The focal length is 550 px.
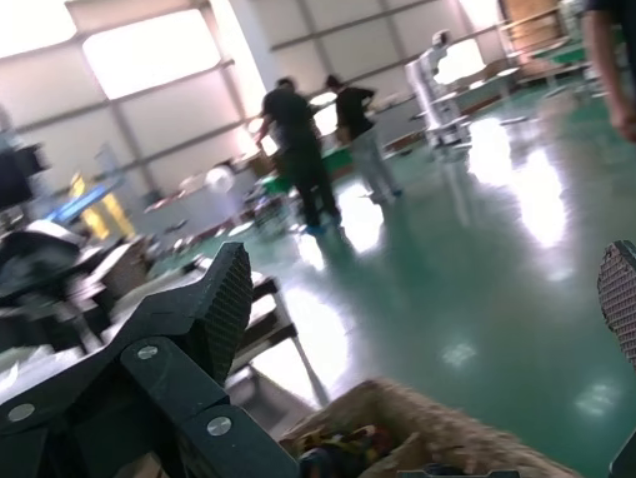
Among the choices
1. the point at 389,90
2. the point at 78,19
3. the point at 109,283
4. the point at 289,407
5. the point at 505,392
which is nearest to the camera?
the point at 109,283

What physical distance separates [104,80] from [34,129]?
0.991 m

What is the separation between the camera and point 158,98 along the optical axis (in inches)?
288.05

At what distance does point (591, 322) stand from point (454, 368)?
2.092 ft

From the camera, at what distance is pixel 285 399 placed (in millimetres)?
1720

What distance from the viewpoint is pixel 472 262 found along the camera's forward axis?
3.415 meters

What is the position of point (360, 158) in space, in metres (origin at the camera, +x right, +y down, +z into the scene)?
(0.498, -0.913, 6.134)

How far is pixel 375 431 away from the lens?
468mm

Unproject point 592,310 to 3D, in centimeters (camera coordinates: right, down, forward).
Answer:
(124.6, 32.7, 233.5)

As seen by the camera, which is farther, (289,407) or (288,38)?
(288,38)

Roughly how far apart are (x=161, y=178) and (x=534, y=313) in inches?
232.08

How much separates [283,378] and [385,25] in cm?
763.3

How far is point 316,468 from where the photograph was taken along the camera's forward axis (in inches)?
17.05

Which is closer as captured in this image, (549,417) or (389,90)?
(549,417)

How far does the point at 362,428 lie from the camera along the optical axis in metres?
0.475

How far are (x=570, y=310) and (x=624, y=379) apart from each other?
1.927 ft

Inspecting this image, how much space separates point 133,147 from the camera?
728.9 centimetres

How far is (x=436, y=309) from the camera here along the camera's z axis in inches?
118.10

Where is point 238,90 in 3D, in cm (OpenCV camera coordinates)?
(-106.3, -203.1, 760.5)

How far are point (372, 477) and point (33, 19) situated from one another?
756.0 cm

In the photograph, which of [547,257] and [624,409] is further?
[547,257]

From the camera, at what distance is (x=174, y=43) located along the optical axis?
287.23 inches

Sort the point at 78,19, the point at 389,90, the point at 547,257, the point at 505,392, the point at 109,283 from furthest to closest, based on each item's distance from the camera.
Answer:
the point at 389,90 > the point at 78,19 > the point at 547,257 > the point at 505,392 > the point at 109,283
